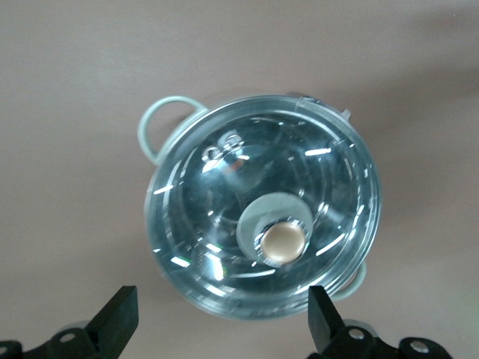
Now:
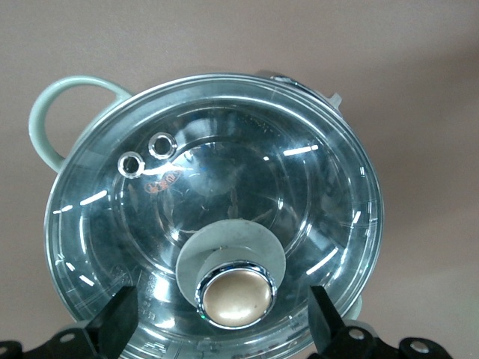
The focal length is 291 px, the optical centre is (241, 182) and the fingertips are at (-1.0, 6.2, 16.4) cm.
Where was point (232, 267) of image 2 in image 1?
[282, 220]
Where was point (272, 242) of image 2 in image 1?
[303, 210]
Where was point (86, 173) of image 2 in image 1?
[181, 160]
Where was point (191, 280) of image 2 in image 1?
[249, 235]
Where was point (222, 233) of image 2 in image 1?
[271, 202]
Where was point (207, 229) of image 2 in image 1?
[261, 199]
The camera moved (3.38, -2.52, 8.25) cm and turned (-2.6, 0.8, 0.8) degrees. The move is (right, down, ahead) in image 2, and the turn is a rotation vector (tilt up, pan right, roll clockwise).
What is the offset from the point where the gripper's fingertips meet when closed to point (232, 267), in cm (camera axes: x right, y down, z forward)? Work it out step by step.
In image 1: (282, 220)
Lens distortion: small
With the camera's turn undone = (282, 220) rotated by (2.6, -0.8, -0.8) degrees = (278, 206)
Parallax in y = 206 - 267 = -61 px
Pixels from centre = 206 - 182 = 24 px
Depth = (focal length * move down - pixels from centre * move ahead) / parallax = (291 * (-2.52) - 24 * 8.25) / (-61) = (-733.32 - 198) / (-61) = -931.32 / (-61) = 15.3 cm
Right of the camera = (x - centre x) * depth / focal length = (232 - 241) * 15.3 / 291 = -0.5 cm
Down from the camera = (y - centre y) * depth / focal length = (267 - 182) * 15.3 / 291 = 4.5 cm
From the fingertips = (right, down, depth) - fingertips = (-0.5, 4.5, 15.3) - (-1.0, 6.2, 16.4) = (0.5, -1.7, -1.1) cm
Between the fingers? no
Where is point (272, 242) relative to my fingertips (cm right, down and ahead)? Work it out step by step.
In image 1: (303, 210)
Lens distortion: small
With the camera's turn undone = (303, 210) rotated by (2.6, -0.8, -0.8) degrees = (299, 196)
Parallax in y = 196 - 242 = -46 px
Pixels from centre = 196 - 182 = 14 px
Depth = (focal length * move down - pixels from centre * move ahead) / parallax = (291 * (-2.52) - 14 * 8.25) / (-46) = (-733.32 - 115.5) / (-46) = -848.82 / (-46) = 18.5 cm
Right of the camera = (x - centre x) * depth / focal length = (272 - 241) * 18.5 / 291 = 2.0 cm
Down from the camera = (y - centre y) * depth / focal length = (242 - 182) * 18.5 / 291 = 3.8 cm
From the fingertips = (right, down, depth) - fingertips = (2.0, 3.8, 18.5) - (-1.0, 6.2, 16.4) = (3.0, -2.4, 2.1) cm
Between the fingers? no
